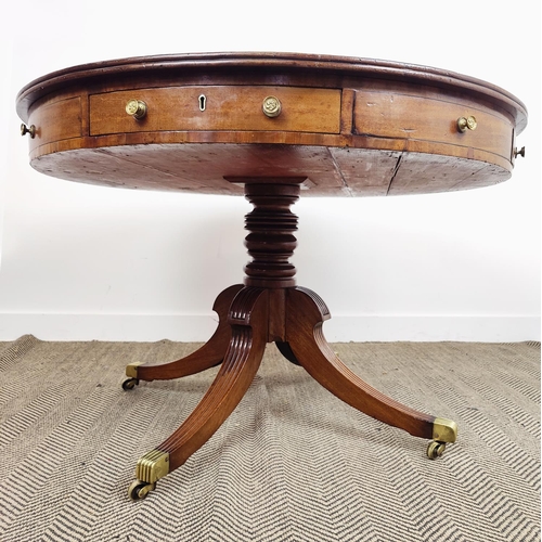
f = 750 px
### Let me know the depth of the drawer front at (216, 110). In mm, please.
1182mm.

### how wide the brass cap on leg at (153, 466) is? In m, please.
0.051m.

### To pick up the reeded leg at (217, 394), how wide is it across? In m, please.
0.065m.

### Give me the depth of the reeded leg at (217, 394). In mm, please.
1513mm.

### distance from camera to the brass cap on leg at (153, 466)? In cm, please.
134.0cm.

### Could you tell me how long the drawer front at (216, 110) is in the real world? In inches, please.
15.4in.

